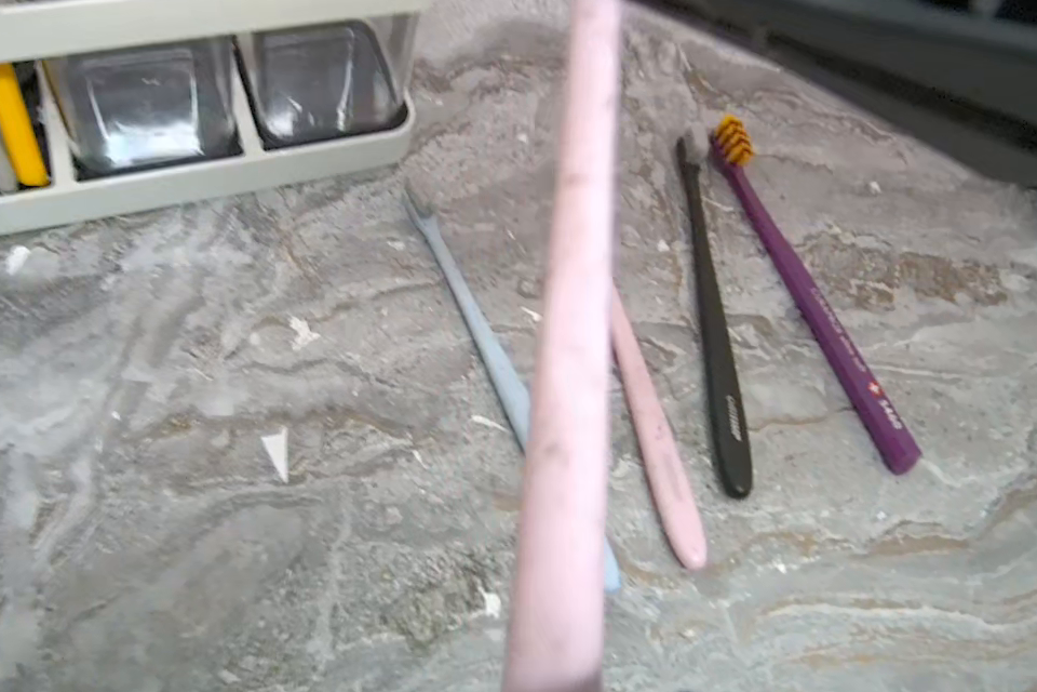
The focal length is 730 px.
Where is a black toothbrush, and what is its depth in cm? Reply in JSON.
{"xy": [723, 381], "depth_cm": 31.1}
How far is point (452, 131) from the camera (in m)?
0.36
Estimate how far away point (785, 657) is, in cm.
26.8
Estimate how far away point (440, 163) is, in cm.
35.1
